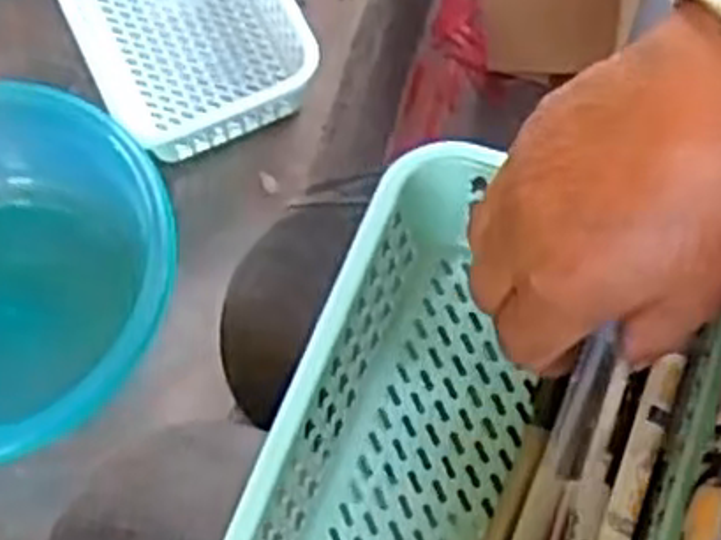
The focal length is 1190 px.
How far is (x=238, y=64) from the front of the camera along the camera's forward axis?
30.80 inches

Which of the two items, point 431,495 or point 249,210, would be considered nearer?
point 431,495

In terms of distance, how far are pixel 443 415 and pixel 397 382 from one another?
0.068 ft

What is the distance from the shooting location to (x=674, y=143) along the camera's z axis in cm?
30.6

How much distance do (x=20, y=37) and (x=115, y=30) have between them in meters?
0.07

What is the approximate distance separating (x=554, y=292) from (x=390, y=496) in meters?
0.11

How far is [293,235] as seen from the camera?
0.49m

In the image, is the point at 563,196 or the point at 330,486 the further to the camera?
the point at 330,486

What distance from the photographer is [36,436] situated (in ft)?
2.08

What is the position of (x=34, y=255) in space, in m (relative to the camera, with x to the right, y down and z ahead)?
(-0.203, -0.009, 0.753)

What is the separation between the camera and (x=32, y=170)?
734 mm

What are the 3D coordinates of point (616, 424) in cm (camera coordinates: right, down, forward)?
(8.3, 5.0, 38.2)

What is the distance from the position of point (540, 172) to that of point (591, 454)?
0.10 m

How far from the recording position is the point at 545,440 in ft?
1.28

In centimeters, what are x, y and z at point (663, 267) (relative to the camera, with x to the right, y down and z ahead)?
(8.2, -0.1, 31.7)

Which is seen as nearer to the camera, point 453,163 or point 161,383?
point 453,163

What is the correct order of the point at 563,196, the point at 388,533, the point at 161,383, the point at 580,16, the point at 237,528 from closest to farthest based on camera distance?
the point at 563,196 < the point at 237,528 < the point at 388,533 < the point at 161,383 < the point at 580,16

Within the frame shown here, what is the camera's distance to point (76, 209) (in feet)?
2.49

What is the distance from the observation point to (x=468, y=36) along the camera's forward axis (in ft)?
3.34

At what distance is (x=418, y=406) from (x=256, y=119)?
1.243 ft

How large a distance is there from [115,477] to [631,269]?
0.21 meters

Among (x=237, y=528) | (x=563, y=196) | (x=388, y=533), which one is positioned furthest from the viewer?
(x=388, y=533)

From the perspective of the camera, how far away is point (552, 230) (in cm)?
32.3
